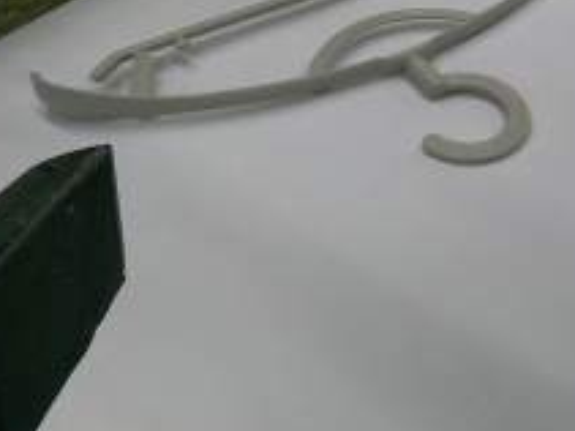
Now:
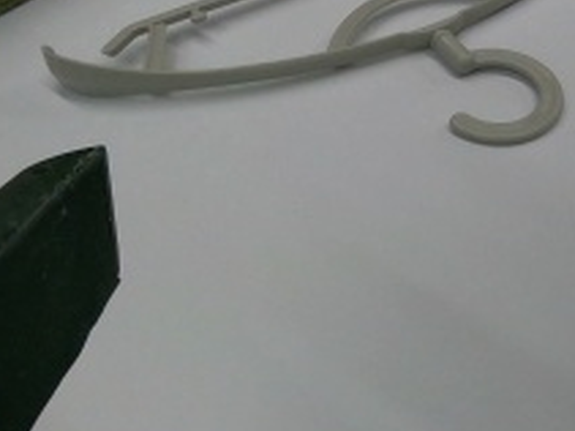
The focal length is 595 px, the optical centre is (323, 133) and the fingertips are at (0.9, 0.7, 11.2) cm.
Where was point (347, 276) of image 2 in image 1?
[327, 291]
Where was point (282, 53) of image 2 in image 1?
[262, 78]
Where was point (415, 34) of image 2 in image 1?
[391, 58]
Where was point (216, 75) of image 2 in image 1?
[200, 99]
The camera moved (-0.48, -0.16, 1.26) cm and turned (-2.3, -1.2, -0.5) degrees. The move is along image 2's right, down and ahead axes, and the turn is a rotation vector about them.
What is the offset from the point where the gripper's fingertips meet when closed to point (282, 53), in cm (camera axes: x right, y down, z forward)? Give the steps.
Match in image 1: (262, 78)
Lens distortion: small
Corrected for the turn = (262, 78) rotated by (2.3, 1.2, 0.5) degrees = (275, 53)
Disparity in x = 275 - 282 = -7 px, too small to triangulate
Depth: about 34.8 cm
Right of the camera = (x - centre x) * depth / focal length = (282 - 323) * 34.8 / 595 = -2.4 cm
Down from the camera = (y - centre y) * depth / focal length = (53 - 133) * 34.8 / 595 = -4.7 cm
From the fingertips = (right, down, depth) - fingertips = (-2.4, -4.7, 34.8) - (0.9, 0.7, 11.2) = (-3.3, -5.4, 23.6) cm
Between the fingers? no
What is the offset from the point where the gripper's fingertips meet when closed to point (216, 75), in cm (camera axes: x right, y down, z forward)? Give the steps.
Match in image 1: (200, 99)
Lens distortion: small
Corrected for the turn = (200, 99) rotated by (2.3, 1.2, 0.5) degrees = (213, 74)
Disparity in x = 213 - 216 = -3 px, too small to triangulate
Depth: about 32.4 cm
Right of the camera = (x - centre x) * depth / focal length = (216 - 323) * 32.4 / 595 = -5.8 cm
Down from the camera = (y - centre y) * depth / focal length = (75 - 133) * 32.4 / 595 = -3.2 cm
From the fingertips = (right, down, depth) - fingertips = (-5.8, -3.2, 32.4) - (0.9, 0.7, 11.2) = (-6.7, -3.9, 21.2) cm
Between the fingers? no
